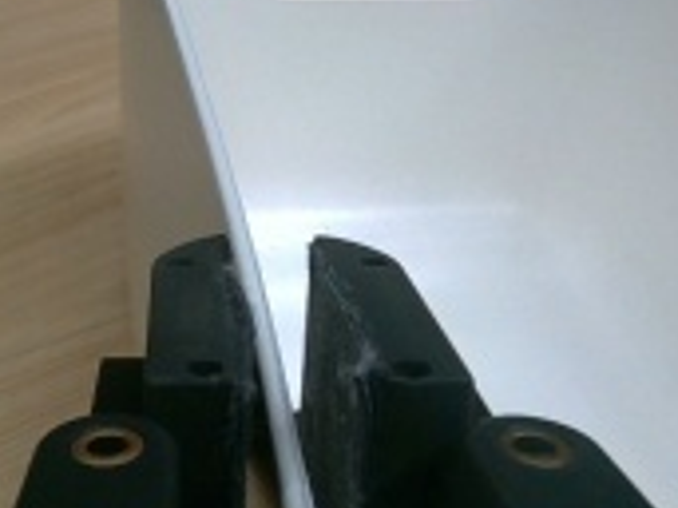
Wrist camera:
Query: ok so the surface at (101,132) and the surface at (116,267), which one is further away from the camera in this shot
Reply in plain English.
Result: The surface at (101,132), by depth.
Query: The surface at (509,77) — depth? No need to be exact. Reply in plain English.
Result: 0.32 m or so.
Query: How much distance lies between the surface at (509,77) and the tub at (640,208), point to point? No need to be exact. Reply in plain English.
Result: Around 0.06 m.
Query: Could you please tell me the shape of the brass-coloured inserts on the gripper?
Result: Round, like rings
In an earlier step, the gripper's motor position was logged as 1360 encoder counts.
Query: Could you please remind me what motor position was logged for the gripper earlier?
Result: The gripper's motor position was logged as 1360 encoder counts.
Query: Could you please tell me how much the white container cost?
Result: Can't tell from the photo
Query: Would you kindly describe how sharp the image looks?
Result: The image looks rather soft and blurry, with little fine detail.
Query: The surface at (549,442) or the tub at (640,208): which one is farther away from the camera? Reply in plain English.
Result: The tub at (640,208), by depth.
